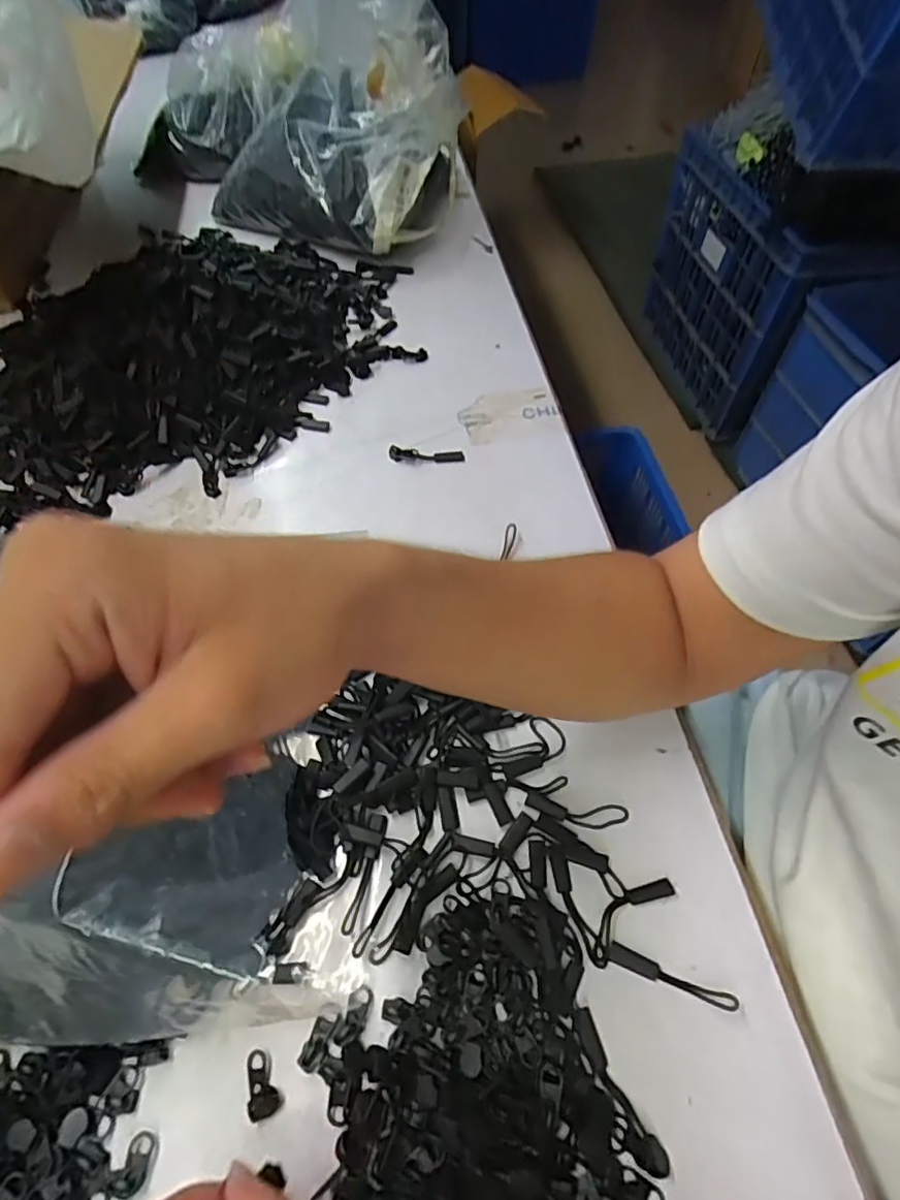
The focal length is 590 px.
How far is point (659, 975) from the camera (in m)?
0.283
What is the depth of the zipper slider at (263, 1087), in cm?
27.1
